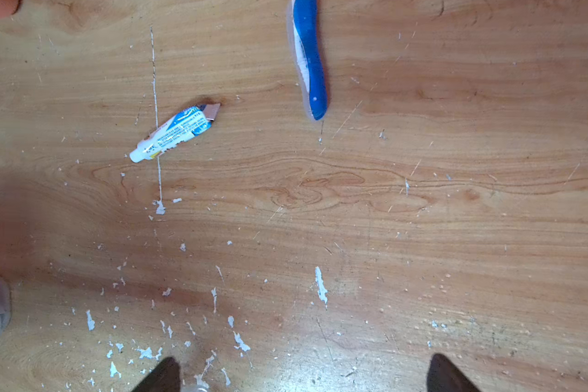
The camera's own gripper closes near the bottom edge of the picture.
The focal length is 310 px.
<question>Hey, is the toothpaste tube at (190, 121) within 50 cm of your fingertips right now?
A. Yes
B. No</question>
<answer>A.</answer>
